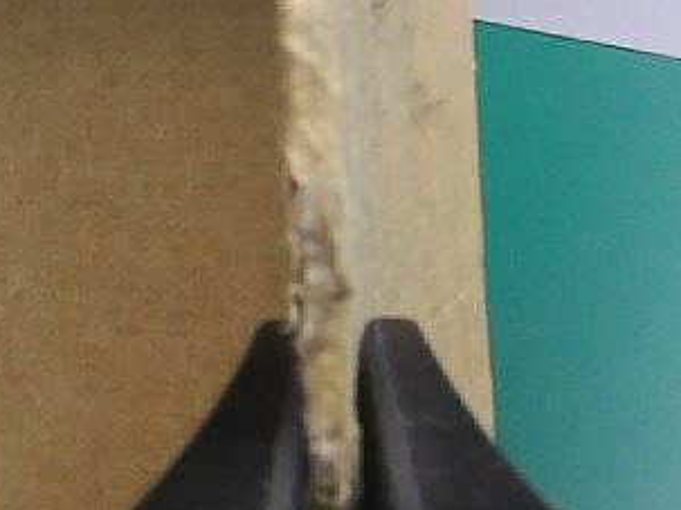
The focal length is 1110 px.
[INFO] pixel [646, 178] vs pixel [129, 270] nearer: pixel [129, 270]
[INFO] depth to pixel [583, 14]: 1980 mm
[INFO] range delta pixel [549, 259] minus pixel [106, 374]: 378 mm
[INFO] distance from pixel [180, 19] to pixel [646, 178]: 456 mm
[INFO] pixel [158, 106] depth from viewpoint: 211 mm
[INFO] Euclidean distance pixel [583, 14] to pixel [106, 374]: 1875 mm
